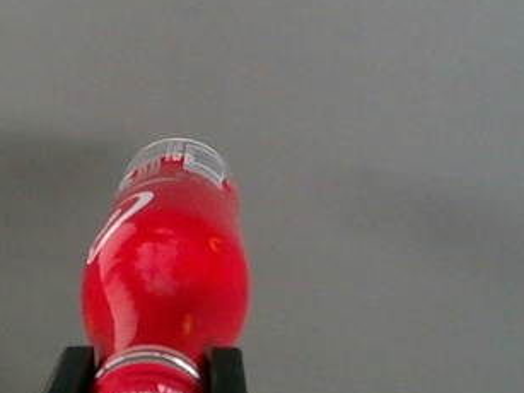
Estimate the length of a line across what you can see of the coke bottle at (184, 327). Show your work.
Real span ≈ 4.1 cm
Opposite edges: (85, 327), (241, 328)
Span in pixels = √((241 − 85)² + (328 − 327)²) = 156 px
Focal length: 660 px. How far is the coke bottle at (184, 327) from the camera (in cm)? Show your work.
Depth = focal length × real span ÷ span in pixels = 660 × 4.1 ÷ 156 = 17.3 cm
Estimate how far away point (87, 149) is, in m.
0.531
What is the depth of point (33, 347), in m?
0.582
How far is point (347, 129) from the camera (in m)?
0.519
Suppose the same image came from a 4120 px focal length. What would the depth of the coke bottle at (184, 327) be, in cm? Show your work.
Depth = focal length × real span ÷ span in pixels = 4120 × 4.1 ÷ 156 = 108.3 cm
